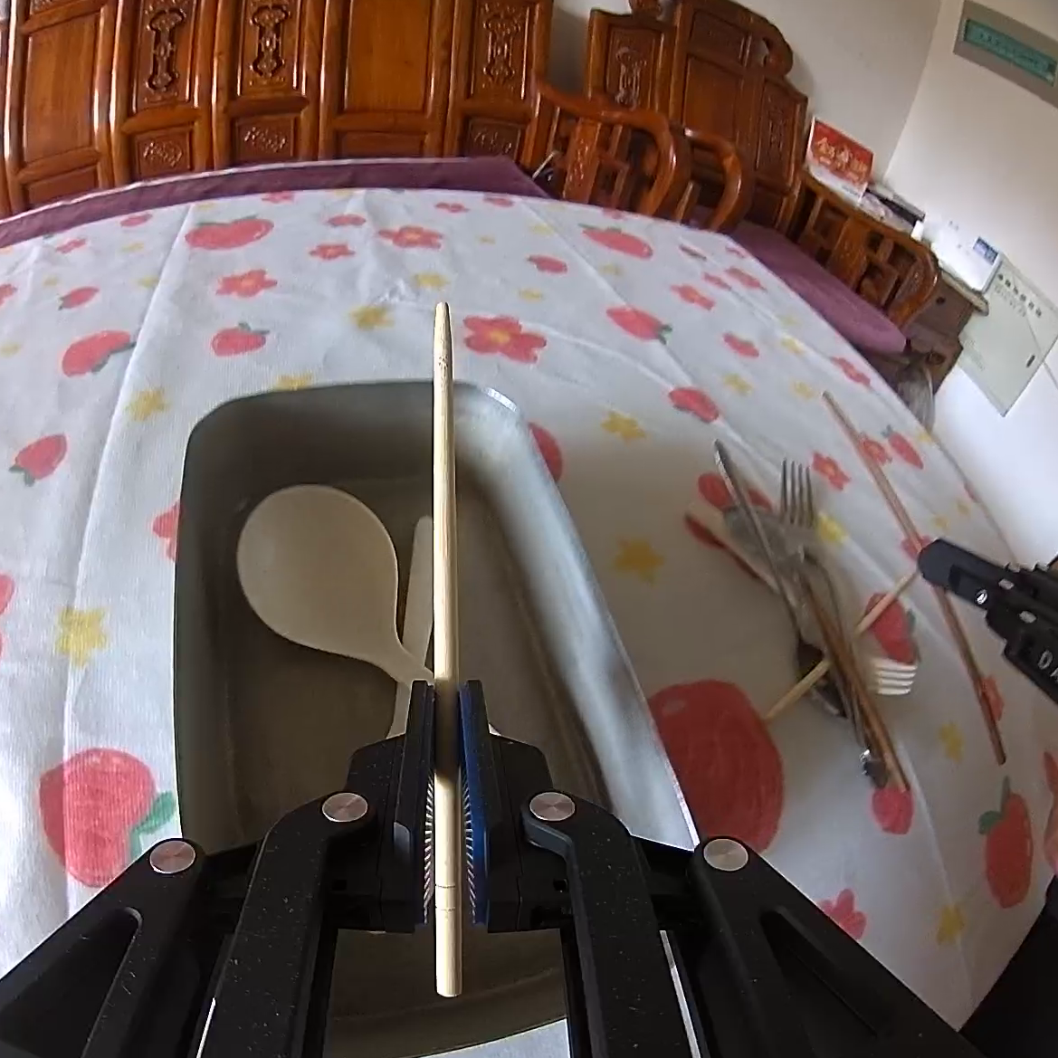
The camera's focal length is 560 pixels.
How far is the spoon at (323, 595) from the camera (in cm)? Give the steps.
Real size: about 5.0 cm
Opposite edges: (258, 615), (397, 573)
Apparent size = sqrt((397 - 258)^2 + (615 - 573)^2) = 145 px
Distance = focal length * real size / apparent size = 560 * 5.0 / 145 = 19.3 cm
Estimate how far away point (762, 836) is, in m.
0.170
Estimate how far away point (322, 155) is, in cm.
91.0
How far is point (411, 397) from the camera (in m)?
0.209
